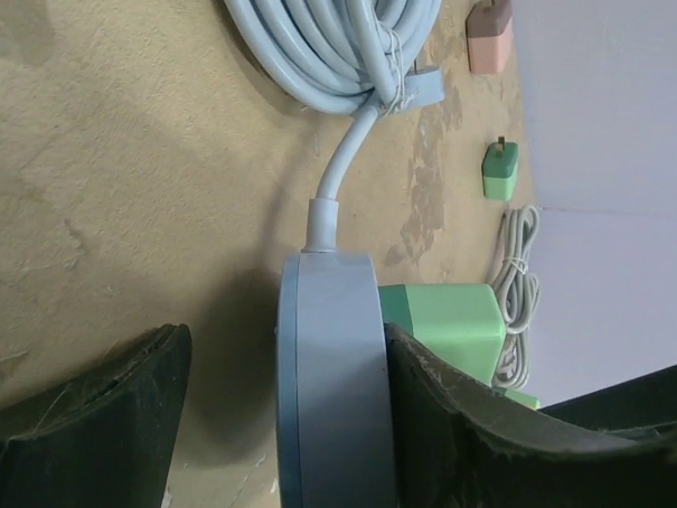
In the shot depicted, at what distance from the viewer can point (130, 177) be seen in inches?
5.10

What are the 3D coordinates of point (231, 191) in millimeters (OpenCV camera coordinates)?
(-38, -22, 167)

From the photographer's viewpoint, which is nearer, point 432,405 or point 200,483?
point 432,405

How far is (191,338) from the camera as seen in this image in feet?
0.52

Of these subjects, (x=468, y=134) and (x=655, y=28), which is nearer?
(x=468, y=134)

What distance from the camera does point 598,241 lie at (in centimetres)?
84.2

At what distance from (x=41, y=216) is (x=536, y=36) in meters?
0.56

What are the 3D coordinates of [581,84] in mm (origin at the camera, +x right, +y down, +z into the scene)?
(285, -200, 581)

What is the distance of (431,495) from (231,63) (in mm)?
139

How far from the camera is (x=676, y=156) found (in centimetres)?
65.4

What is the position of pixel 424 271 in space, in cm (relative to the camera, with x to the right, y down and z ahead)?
(6.4, 1.3, 36.8)

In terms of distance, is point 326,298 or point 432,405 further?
point 326,298

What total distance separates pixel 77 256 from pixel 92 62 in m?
0.05

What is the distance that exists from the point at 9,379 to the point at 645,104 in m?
0.68

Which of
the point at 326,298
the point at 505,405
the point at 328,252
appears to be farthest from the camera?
the point at 328,252

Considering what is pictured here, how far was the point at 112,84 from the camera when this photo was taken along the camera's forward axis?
0.398 ft

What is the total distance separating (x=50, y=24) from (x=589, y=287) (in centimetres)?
86.9

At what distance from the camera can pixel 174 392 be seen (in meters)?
0.13

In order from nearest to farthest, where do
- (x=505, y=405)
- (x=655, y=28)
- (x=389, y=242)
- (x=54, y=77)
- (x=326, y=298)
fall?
(x=505, y=405)
(x=54, y=77)
(x=326, y=298)
(x=389, y=242)
(x=655, y=28)

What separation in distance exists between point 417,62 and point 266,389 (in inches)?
8.61

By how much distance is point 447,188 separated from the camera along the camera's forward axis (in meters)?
0.39

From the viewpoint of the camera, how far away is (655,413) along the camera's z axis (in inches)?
7.26

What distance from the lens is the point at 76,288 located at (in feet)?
0.39
